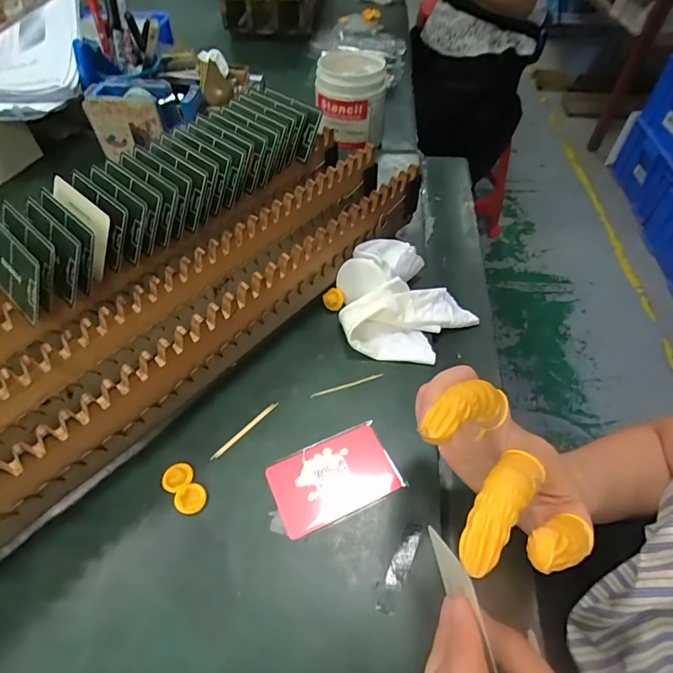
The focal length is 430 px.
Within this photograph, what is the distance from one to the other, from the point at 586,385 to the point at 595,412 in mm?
83

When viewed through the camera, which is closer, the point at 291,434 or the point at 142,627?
the point at 142,627

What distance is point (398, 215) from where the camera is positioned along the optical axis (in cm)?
42.9

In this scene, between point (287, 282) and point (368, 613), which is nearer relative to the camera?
point (368, 613)

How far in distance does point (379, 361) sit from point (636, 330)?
136.3cm

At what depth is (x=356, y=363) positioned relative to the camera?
0.374m

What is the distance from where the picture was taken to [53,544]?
289 mm

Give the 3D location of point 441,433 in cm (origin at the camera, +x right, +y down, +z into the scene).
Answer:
(4.5, 4.1, 18.4)

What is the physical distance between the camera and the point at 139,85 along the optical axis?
20.23 inches

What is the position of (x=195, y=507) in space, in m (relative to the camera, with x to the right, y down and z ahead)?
(-0.097, 0.118, 0.298)

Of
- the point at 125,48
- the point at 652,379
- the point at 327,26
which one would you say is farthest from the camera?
the point at 652,379

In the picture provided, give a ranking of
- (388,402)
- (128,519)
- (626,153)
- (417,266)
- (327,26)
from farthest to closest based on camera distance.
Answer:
(626,153) → (327,26) → (417,266) → (388,402) → (128,519)

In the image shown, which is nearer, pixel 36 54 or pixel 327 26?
pixel 36 54

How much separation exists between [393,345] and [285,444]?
0.125 metres

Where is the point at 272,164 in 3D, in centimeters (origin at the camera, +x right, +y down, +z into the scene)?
(-6.1, -16.4, 41.4)

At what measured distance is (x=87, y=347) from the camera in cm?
30.7

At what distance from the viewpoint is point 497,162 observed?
1463 millimetres

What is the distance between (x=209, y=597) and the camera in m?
0.267

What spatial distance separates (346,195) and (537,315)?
114.5cm

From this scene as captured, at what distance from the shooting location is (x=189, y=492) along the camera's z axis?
0.304m

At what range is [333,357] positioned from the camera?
376 millimetres

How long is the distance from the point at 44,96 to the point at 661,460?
2.445 ft

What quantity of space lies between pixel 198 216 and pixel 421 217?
250 mm
